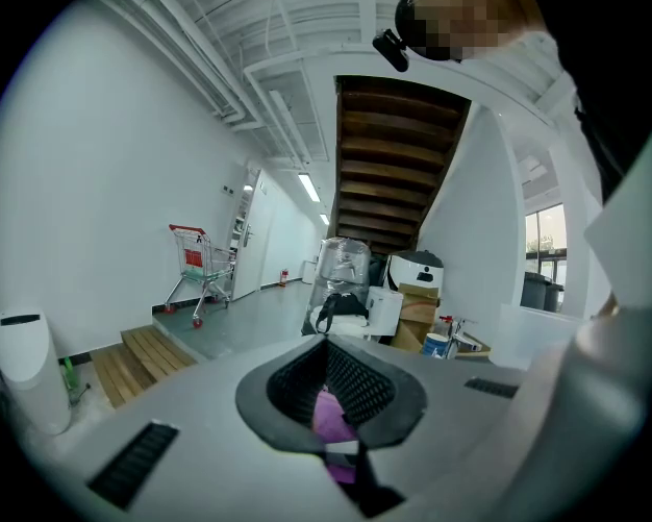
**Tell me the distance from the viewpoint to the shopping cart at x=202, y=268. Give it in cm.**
127.9 cm

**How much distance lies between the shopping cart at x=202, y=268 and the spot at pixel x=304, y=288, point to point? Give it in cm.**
294.5 cm

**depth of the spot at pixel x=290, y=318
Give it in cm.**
202.8 cm

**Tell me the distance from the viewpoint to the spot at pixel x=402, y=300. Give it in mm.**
1101 mm

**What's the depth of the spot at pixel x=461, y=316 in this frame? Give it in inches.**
41.3 in

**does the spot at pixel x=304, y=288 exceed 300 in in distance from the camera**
No

